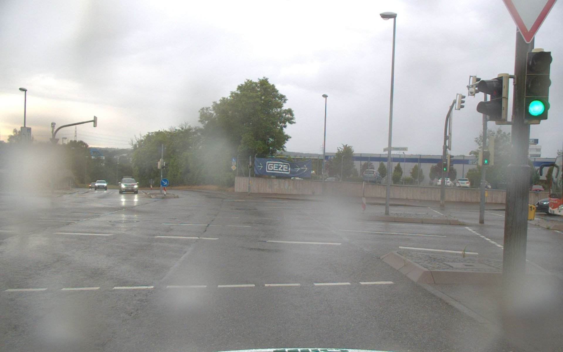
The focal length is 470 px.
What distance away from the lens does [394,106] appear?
19.7 m

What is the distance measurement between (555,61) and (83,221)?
15199 millimetres

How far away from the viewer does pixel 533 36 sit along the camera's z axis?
239 inches

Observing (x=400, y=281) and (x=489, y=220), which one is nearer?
(x=400, y=281)

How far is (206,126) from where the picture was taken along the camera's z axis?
200ft

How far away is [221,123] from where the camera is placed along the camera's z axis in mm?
52283

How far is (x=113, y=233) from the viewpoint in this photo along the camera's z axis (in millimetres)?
13180

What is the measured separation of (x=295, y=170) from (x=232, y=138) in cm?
1242

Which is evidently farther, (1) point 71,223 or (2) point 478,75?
(1) point 71,223

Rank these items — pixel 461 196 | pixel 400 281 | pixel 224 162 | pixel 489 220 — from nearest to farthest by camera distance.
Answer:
pixel 400 281
pixel 489 220
pixel 461 196
pixel 224 162

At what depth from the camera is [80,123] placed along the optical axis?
1623 inches

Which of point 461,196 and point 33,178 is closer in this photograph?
point 461,196

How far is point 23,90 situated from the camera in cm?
3713

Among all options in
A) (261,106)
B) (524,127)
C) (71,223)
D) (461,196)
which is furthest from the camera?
(261,106)

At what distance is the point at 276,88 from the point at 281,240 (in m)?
38.6

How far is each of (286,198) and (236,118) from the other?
16541mm

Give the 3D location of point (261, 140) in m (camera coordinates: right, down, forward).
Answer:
(-2.56, -3.20, 49.09)

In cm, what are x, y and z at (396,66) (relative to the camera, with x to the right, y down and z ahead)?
(460, -425, 1976)

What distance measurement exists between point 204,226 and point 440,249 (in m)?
7.39

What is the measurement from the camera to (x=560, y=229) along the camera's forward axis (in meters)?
16.7

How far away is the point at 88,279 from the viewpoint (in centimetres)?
707

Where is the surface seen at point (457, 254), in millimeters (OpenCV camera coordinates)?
(3261, 1473, 8992)

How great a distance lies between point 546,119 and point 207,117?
5391cm
